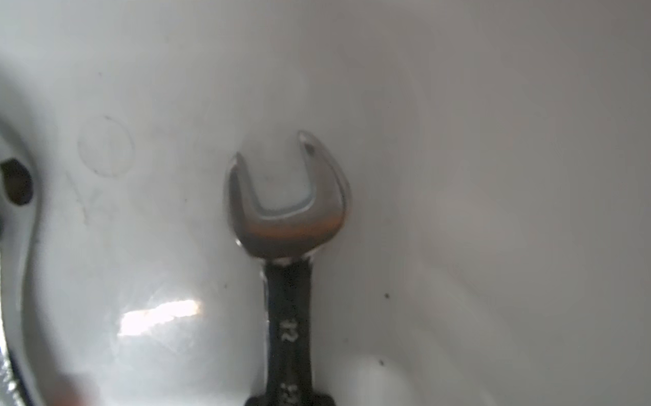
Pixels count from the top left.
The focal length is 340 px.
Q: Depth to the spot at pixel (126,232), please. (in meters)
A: 0.065 meters
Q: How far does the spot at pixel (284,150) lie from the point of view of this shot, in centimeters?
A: 6.6 centimeters
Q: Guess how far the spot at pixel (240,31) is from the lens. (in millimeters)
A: 60 millimeters
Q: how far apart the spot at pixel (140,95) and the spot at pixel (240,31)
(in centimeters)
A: 2.1 centimeters
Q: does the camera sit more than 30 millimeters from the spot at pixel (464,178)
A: yes
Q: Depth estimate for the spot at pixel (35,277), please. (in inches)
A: 2.5 inches
